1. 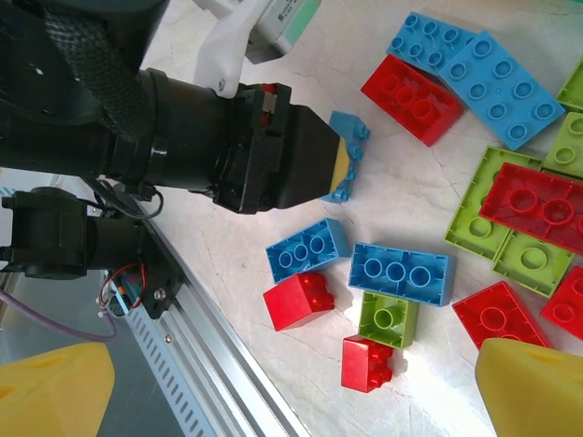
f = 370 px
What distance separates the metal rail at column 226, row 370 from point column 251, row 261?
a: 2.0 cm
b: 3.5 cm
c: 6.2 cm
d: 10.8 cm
d: 10.8 cm
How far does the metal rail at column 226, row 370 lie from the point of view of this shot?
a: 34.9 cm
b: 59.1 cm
a: 34.9 cm
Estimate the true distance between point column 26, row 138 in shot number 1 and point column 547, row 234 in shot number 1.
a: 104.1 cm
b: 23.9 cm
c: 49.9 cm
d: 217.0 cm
b: 23.9 cm
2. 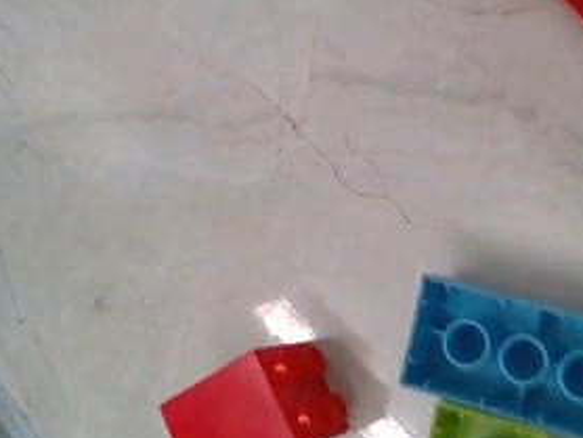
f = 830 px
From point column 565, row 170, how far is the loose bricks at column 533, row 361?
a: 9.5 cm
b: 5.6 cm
b: 5.6 cm
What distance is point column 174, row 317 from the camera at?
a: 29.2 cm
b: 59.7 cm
a: 29.2 cm
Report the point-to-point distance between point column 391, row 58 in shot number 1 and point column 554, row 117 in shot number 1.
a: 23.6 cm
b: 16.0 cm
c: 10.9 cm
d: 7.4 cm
c: 10.9 cm
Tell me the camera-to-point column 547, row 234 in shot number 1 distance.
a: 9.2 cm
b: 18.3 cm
b: 18.3 cm
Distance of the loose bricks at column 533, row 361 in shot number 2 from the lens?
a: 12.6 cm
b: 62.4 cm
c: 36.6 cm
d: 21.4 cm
d: 21.4 cm
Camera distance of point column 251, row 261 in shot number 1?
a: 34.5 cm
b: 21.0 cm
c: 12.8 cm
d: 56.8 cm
a: 34.5 cm
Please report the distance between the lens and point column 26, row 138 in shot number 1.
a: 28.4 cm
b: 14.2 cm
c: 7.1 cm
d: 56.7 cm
b: 14.2 cm
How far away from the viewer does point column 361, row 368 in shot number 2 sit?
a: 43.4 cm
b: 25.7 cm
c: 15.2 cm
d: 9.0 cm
b: 25.7 cm
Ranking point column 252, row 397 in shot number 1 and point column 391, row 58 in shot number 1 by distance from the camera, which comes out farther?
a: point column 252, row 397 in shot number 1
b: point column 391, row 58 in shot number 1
a: point column 252, row 397 in shot number 1
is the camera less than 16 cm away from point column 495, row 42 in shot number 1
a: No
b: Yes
a: No
